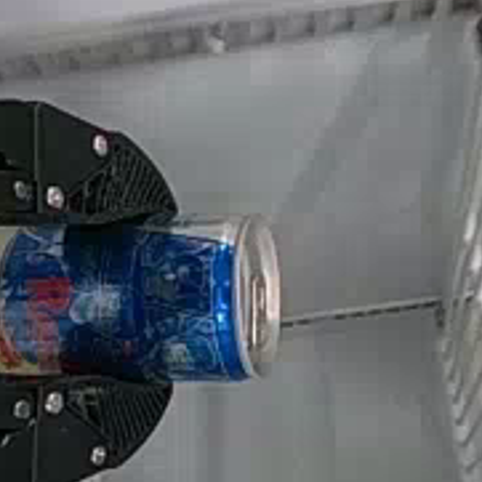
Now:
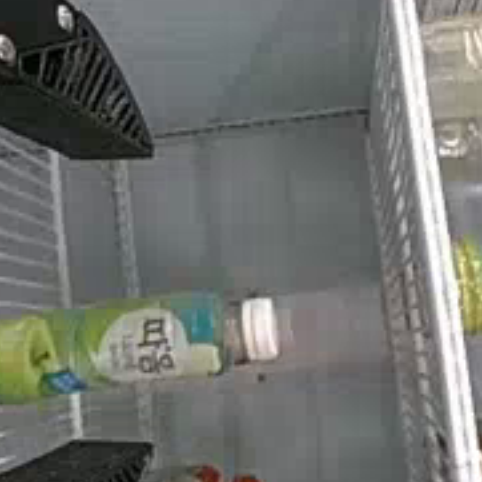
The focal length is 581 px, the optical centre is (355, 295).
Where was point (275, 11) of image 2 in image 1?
[306, 151]
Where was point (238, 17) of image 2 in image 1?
[246, 160]
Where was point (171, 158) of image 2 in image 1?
hidden
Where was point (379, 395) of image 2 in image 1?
out of view
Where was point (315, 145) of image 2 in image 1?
[366, 350]
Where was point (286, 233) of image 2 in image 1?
[323, 480]
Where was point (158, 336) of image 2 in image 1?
out of view
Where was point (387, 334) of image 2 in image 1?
out of view
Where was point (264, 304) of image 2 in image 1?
out of view
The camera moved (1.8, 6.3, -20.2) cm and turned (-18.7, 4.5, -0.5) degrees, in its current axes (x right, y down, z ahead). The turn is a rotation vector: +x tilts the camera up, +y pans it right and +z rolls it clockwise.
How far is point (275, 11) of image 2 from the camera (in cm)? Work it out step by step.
Match in image 1: (306, 151)
Lens distortion: small
Without the rotation = (306, 151) rotated by (18.7, -4.5, 0.5) degrees = (250, -81)
Parallax in y = -81 - 11 = -92 px
Pixels from centre = -81 - 295 = -376 px
Depth = (focal length * move down - pixels from centre * move ahead) / parallax = (581 * 6.3 - (-376) * (-20.2)) / (-92) = (3660.3 - 7595.2) / (-92) = -3934.9 / (-92) = 42.8 cm
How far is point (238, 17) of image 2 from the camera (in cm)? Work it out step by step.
Match in image 1: (246, 160)
Lens distortion: small
Without the rotation = (246, 160) rotated by (18.7, -4.5, 0.5) degrees = (180, -72)
Parallax in y = -72 - 17 = -89 px
Pixels from centre = -72 - 295 = -367 px
Depth = (focal length * move down - pixels from centre * move ahead) / parallax = (581 * 6.3 - (-367) * (-20.2)) / (-89) = (3660.3 - 7413.4) / (-89) = -3753.1 / (-89) = 42.2 cm
